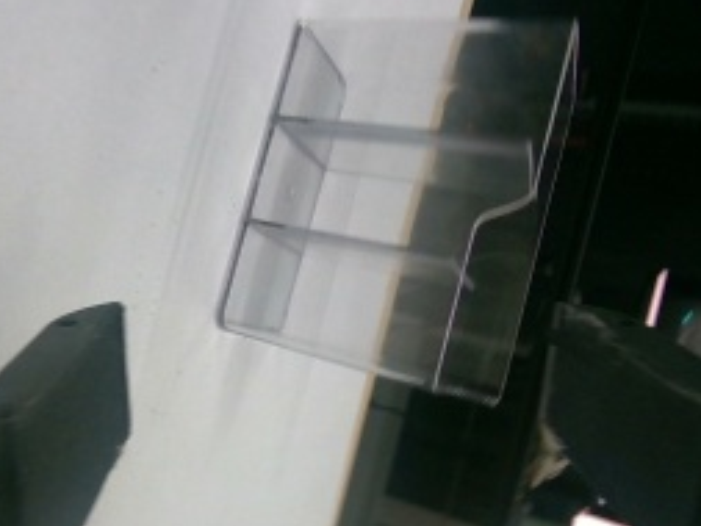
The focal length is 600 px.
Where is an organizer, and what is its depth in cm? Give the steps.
Pixel: (383, 264)
Edges: (357, 367), (439, 22)
Size in pixels = sqrt((439 - 357)^2 + (367 - 22)^2) = 355 px
Actual size: about 12.3 cm
Depth = focal length * actual size / size in pixels = 600 * 12.3 / 355 = 20.8 cm
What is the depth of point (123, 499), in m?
0.203
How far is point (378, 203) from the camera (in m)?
0.208
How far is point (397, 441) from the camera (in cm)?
169.3
